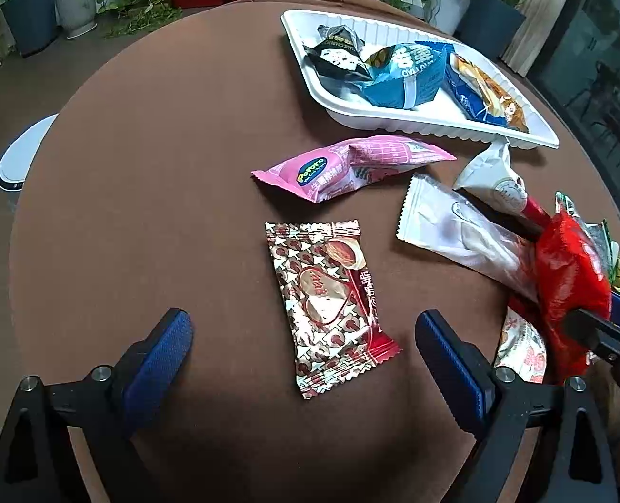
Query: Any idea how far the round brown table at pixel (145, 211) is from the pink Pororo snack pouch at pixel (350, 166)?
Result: Around 0.130 meters
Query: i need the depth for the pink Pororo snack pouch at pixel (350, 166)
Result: Around 0.174 meters
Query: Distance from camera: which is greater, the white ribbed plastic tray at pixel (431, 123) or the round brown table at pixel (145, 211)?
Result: The white ribbed plastic tray
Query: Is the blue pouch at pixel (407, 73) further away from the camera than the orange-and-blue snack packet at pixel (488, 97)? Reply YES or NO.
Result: NO
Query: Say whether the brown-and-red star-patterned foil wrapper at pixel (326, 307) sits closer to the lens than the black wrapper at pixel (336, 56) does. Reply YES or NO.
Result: YES
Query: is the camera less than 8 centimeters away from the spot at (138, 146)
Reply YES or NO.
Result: NO
